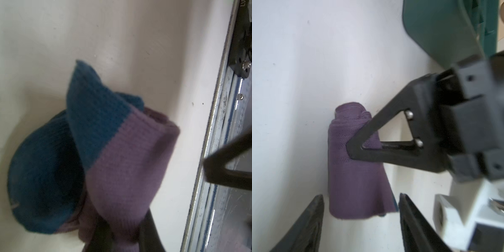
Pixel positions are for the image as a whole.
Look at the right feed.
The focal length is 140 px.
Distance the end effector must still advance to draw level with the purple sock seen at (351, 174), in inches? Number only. 1.3
